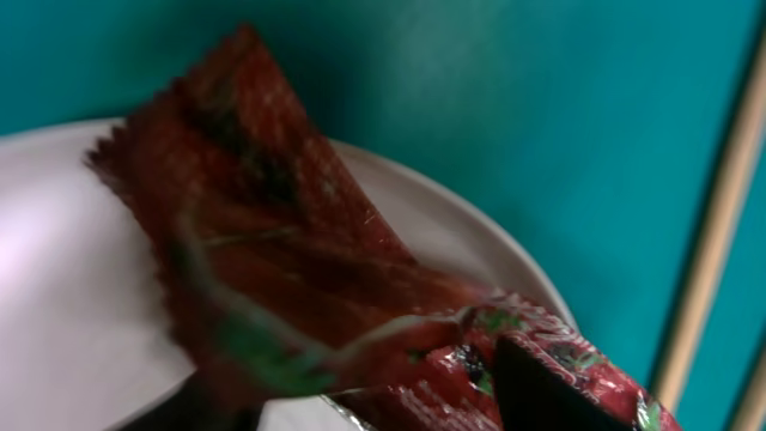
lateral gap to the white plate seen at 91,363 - left: 73 millimeters
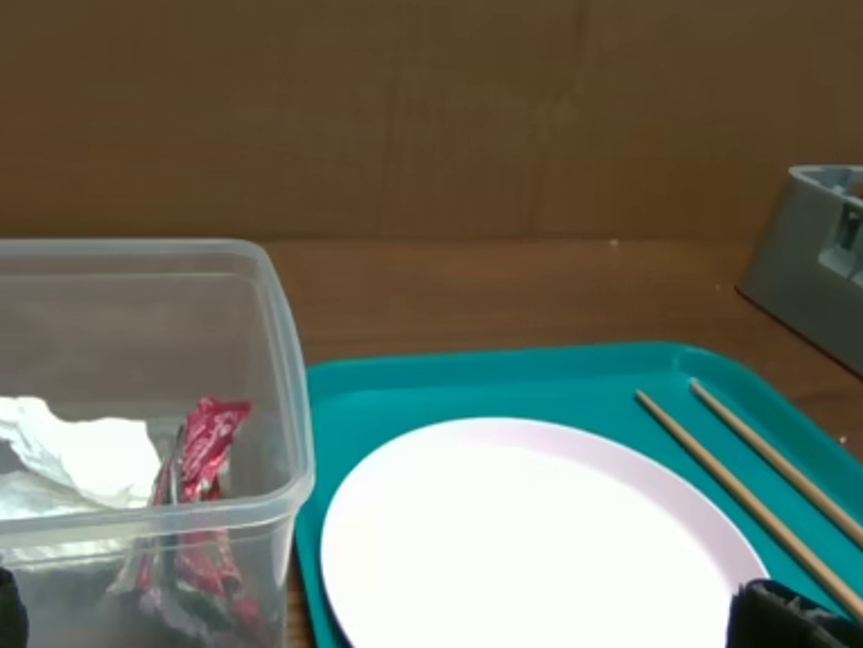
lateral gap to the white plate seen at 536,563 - right: 69 millimeters
